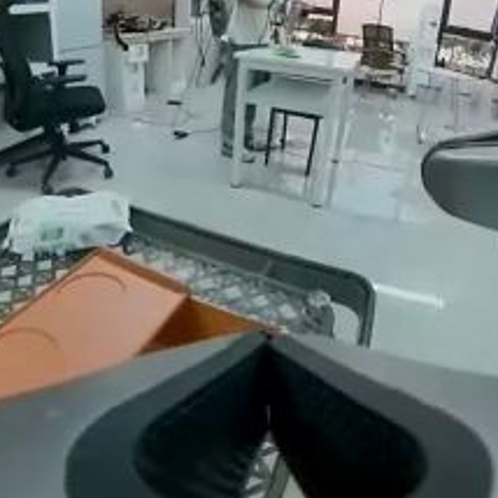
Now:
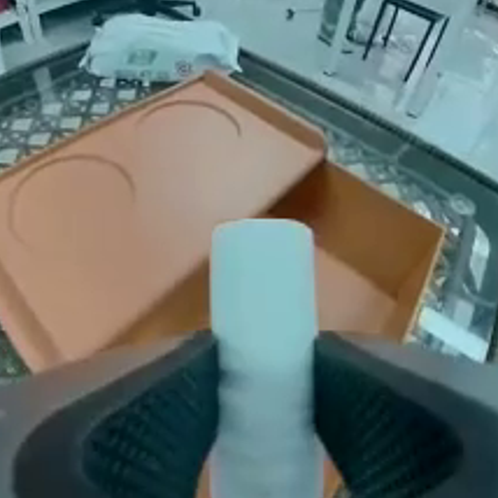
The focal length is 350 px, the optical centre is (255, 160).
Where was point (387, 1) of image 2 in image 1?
[274, 111]
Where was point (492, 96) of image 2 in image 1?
[389, 167]
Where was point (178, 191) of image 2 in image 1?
[86, 344]
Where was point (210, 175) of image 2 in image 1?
[107, 328]
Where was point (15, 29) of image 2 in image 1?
out of view
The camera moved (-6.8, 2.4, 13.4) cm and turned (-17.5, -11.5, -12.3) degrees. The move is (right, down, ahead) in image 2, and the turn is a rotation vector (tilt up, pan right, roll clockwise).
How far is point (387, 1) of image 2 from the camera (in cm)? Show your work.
Match in image 1: (274, 111)
Lens distortion: too large to triangulate
Depth by eye ~ 179.9 cm
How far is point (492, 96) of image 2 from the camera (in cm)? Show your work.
Match in image 1: (389, 167)
Lens distortion: too large to triangulate
Depth by eye ~ 208.6 cm
